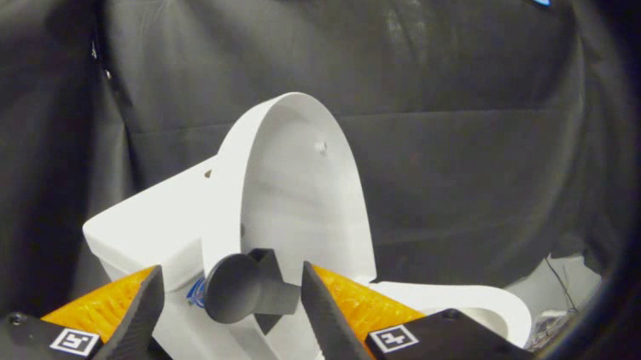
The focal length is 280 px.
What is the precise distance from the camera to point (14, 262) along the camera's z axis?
0.210 meters

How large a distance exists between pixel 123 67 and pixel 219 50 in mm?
241

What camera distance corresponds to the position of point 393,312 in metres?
0.104

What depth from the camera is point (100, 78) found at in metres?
0.440

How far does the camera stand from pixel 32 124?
261 millimetres

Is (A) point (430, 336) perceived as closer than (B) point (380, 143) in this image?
Yes

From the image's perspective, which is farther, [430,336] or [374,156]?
[374,156]

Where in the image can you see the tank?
(137, 229)

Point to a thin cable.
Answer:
(560, 285)

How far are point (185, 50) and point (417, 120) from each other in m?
0.546

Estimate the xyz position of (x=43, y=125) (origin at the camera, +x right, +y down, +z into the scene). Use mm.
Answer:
(-455, -102, 287)

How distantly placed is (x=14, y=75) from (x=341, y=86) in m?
0.625

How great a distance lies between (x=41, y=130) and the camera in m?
0.284

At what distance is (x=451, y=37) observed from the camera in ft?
1.712

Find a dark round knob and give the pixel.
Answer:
(236, 287)

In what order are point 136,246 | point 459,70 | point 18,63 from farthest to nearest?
point 459,70 > point 18,63 > point 136,246

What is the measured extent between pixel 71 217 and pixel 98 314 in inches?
18.70

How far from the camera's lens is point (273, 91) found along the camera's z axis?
0.553 metres

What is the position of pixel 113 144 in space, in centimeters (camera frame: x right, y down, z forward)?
(-44.6, -8.7, 48.3)

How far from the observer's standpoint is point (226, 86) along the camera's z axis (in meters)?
0.534
